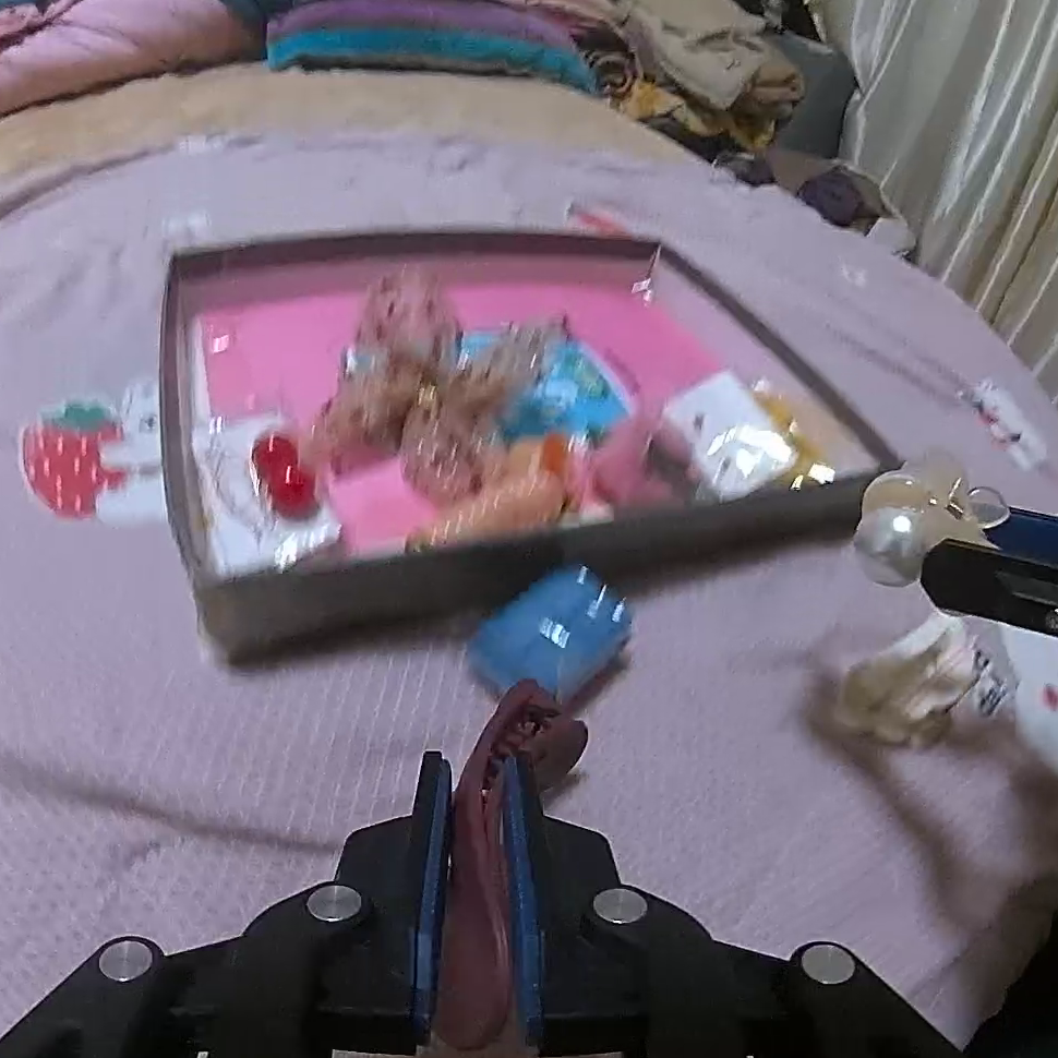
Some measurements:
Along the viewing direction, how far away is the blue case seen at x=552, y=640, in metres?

0.196

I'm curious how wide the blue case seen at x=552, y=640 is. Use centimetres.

3.4

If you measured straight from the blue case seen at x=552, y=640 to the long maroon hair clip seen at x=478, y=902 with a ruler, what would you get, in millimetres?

102

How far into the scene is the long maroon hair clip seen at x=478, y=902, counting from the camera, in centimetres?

10.4

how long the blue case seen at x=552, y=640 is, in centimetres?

5.1

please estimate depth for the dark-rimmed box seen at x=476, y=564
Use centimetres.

19.8

